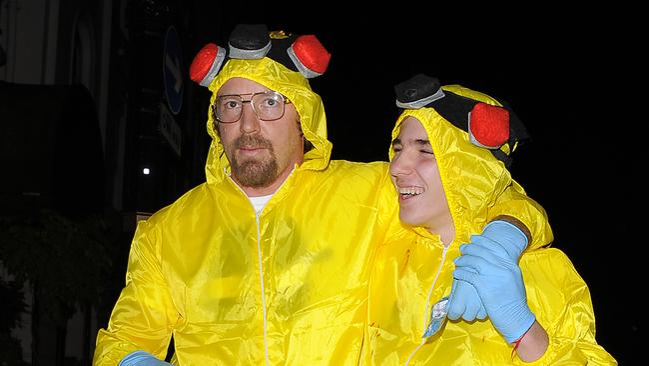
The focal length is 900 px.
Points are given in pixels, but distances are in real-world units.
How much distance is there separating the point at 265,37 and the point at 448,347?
145 centimetres

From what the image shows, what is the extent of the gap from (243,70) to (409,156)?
804 mm

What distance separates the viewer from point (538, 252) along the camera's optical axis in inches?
118

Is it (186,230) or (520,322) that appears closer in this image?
(520,322)

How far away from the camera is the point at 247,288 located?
327cm

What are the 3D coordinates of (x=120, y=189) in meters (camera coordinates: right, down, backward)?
(-2.26, 0.07, -10.01)

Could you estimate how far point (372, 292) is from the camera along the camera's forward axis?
321cm

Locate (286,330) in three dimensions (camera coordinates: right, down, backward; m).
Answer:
(-0.14, 0.52, -3.20)

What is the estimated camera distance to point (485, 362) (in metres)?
2.89

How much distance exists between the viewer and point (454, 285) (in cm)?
288

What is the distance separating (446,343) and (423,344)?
0.08 metres

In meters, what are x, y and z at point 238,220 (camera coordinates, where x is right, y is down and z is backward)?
(-0.33, 0.14, -3.42)

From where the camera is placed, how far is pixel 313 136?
360 centimetres

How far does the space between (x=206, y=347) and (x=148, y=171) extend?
493 cm

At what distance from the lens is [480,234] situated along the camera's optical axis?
290 centimetres

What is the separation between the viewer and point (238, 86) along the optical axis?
11.6 ft

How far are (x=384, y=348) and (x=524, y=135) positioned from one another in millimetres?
916

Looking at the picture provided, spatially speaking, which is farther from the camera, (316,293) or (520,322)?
(316,293)

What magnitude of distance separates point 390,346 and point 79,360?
253 inches

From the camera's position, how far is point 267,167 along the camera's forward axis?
3.46 metres
